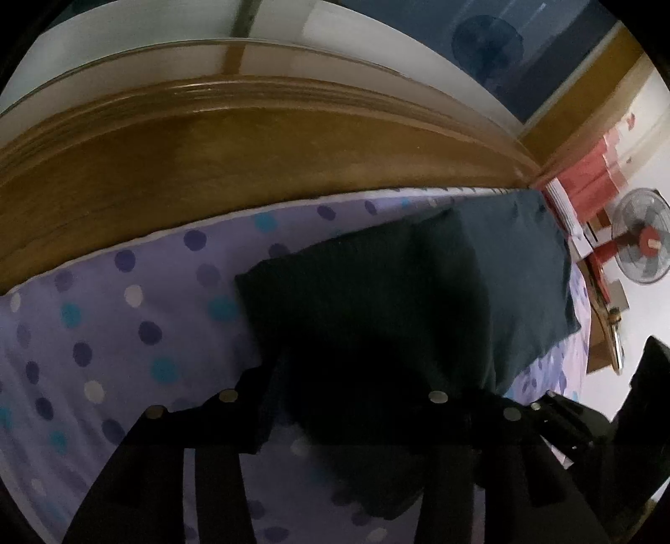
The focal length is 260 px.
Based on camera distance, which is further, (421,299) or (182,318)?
(421,299)

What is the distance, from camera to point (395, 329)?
144 millimetres

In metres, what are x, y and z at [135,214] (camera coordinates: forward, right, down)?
(0.100, -0.103, -0.034)

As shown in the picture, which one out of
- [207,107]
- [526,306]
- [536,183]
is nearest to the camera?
[207,107]

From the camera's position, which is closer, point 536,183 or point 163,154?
point 163,154

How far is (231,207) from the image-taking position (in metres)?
0.141

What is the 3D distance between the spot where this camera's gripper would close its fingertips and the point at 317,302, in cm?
2.5

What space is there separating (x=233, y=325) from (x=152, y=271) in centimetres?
5.3

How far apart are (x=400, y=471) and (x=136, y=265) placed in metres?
0.183

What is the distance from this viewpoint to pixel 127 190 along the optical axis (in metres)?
0.085

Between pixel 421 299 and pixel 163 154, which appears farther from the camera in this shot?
pixel 421 299

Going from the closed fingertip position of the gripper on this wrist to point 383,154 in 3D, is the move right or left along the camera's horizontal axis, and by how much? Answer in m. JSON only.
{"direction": "right", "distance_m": 0.037}

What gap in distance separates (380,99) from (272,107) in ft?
0.261

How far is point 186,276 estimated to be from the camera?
116 mm

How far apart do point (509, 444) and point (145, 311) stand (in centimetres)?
15.8

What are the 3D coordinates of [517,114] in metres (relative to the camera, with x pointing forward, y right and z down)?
(0.373, 0.414, -0.376)

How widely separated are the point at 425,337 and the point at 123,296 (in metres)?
0.173

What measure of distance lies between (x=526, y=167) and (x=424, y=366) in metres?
0.538

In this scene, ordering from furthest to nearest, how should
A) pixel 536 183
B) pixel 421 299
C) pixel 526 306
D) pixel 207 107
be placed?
pixel 536 183, pixel 526 306, pixel 421 299, pixel 207 107

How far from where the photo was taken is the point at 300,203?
6.50 inches

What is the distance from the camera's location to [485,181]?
331 millimetres

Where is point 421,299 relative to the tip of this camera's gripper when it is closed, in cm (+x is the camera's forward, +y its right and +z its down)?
(2.7, 5.6, -2.3)

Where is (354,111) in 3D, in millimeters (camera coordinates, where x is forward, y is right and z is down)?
(124, 12, -97)

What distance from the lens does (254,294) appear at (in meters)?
0.127

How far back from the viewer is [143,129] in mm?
67

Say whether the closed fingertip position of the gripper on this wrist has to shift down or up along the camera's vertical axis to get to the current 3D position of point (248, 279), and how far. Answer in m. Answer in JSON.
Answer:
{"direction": "up", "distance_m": 0.035}

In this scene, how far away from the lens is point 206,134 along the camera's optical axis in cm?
9.0
